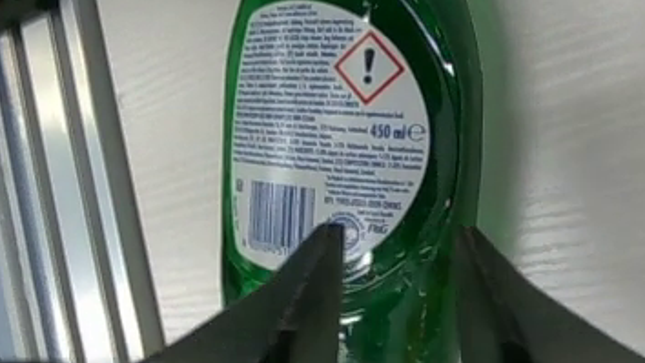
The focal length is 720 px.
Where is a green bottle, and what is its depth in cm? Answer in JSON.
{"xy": [354, 75], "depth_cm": 21.0}
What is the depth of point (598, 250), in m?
0.230
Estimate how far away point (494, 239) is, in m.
0.246
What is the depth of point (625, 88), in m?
0.223
